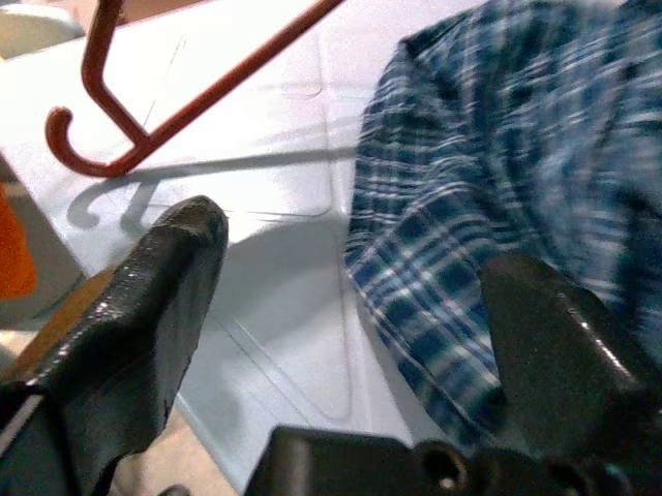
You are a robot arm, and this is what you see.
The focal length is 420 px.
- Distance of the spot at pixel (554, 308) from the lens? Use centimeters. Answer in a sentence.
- Looking through the camera, the spot at pixel (554, 308) is about 7.4 centimetres away.
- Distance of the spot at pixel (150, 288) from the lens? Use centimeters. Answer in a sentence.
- Looking through the camera, the spot at pixel (150, 288) is about 6.3 centimetres away.
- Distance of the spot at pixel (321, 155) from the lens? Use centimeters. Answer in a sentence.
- Looking through the camera, the spot at pixel (321, 155) is about 26.0 centimetres away.
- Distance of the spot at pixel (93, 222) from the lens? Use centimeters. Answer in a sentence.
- Looking through the camera, the spot at pixel (93, 222) is about 23.3 centimetres away.
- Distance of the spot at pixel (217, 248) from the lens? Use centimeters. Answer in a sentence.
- Looking through the camera, the spot at pixel (217, 248) is about 8.8 centimetres away.
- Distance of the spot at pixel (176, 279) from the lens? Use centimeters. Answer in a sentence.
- Looking through the camera, the spot at pixel (176, 279) is about 6.6 centimetres away.
